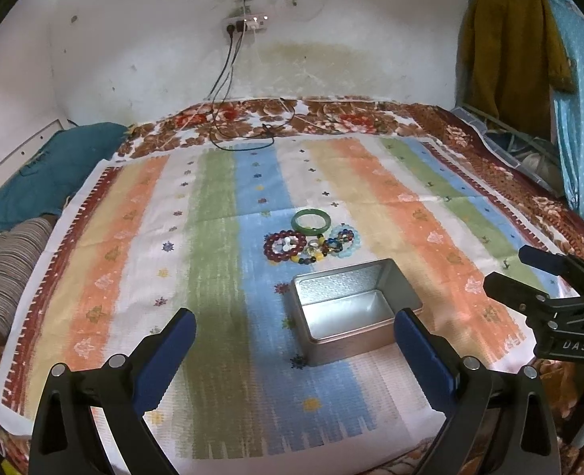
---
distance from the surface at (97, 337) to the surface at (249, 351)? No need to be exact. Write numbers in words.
two hundred forty-one millimetres
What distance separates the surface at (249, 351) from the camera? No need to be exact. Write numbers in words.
two hundred seventy-seven millimetres
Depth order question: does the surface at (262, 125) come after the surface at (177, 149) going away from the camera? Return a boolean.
true
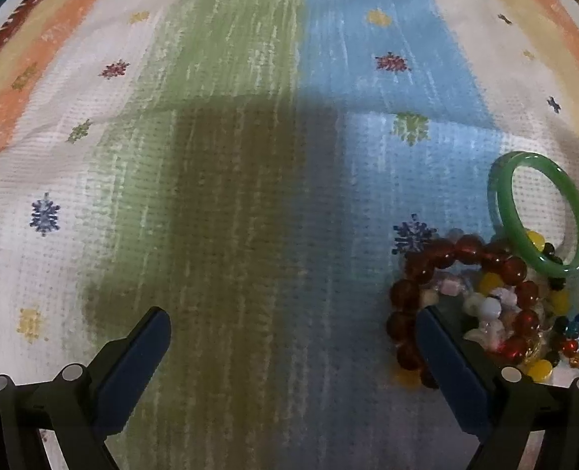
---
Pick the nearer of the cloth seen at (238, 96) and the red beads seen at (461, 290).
the red beads
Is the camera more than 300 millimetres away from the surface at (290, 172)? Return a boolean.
false
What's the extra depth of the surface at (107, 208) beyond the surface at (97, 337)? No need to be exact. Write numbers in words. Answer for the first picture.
two hundred forty-three millimetres
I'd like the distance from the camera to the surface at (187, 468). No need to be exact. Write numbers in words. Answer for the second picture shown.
ninety-six millimetres
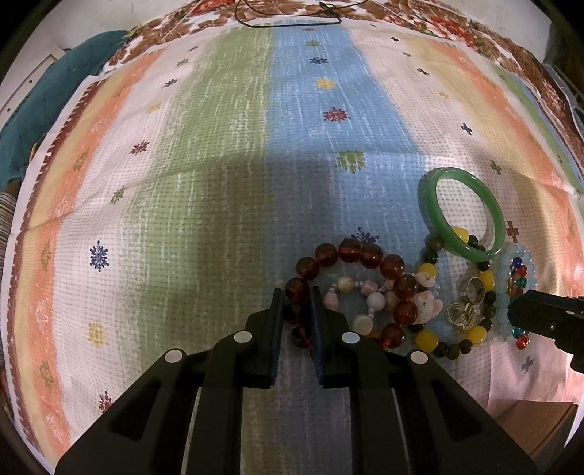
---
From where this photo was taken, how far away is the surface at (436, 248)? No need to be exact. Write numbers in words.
one hundred eighteen millimetres
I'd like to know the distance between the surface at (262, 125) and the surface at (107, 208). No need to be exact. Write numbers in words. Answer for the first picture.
six hundred fifteen millimetres
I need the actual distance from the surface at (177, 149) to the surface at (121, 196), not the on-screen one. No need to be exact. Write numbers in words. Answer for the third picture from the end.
two hundred eighty-one millimetres
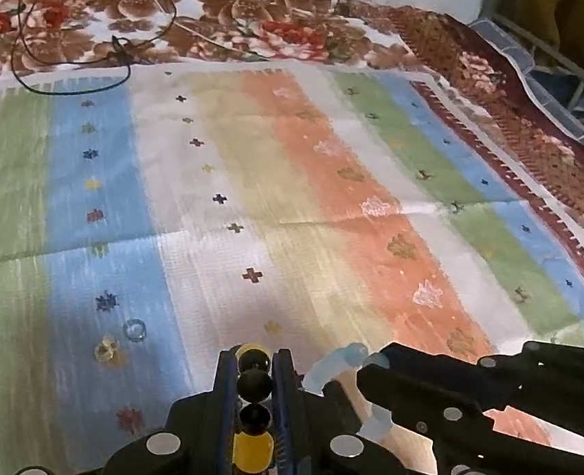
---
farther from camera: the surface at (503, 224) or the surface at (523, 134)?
the surface at (523, 134)
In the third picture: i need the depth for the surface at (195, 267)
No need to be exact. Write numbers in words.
one hundred twenty-three millimetres
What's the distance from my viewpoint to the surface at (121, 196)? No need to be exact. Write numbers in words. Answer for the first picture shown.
five hundred forty-four millimetres
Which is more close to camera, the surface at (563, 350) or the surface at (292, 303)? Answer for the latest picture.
the surface at (563, 350)
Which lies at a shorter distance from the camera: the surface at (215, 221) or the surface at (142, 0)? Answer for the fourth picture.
the surface at (215, 221)
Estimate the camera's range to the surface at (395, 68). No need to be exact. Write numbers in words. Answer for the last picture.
nine hundred seven millimetres
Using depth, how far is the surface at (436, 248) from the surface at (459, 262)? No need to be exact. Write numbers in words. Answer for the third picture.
twenty-two millimetres
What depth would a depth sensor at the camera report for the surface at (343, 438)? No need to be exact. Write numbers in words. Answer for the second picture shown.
one hundred three millimetres
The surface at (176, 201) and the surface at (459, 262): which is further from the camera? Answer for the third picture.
the surface at (176, 201)
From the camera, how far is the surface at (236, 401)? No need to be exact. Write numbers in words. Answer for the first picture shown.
two hundred twenty-four millimetres
